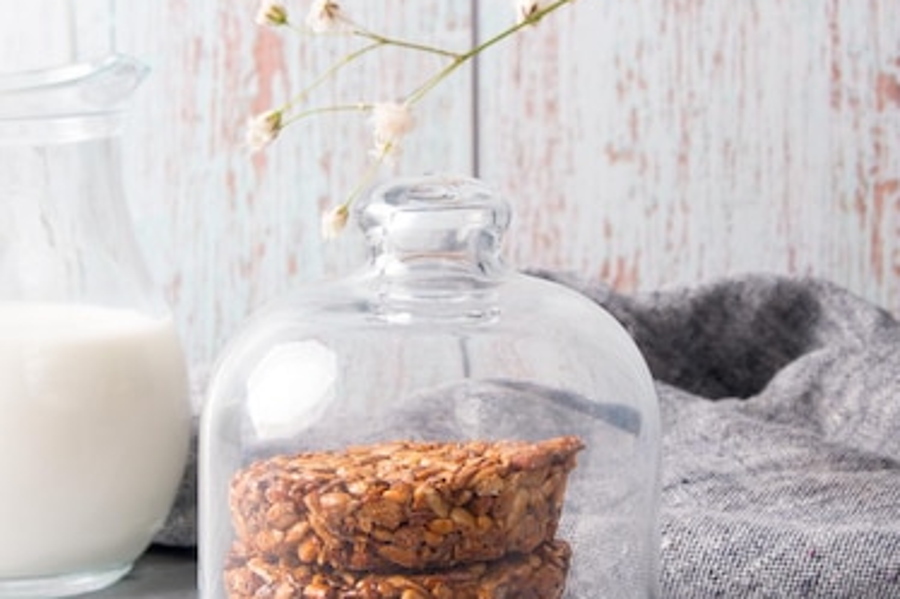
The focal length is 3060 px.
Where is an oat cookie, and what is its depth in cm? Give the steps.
Position in the image: (403, 503)
Edge pixels: (234, 516), (564, 491)
Size in pixels = sqrt((564 - 234)**2 + (516 - 491)**2) = 331 px
Physical size ~ 7.2 cm
Distance from the camera = focal length * physical size / size in pixels = 3060 * 7.2 / 331 = 66.6 cm
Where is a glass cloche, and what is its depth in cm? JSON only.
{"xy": [434, 540], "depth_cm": 65.8}
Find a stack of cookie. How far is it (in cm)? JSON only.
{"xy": [403, 595], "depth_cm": 65.3}
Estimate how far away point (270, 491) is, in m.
0.675
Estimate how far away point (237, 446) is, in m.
0.723
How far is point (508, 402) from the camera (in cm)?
72.6
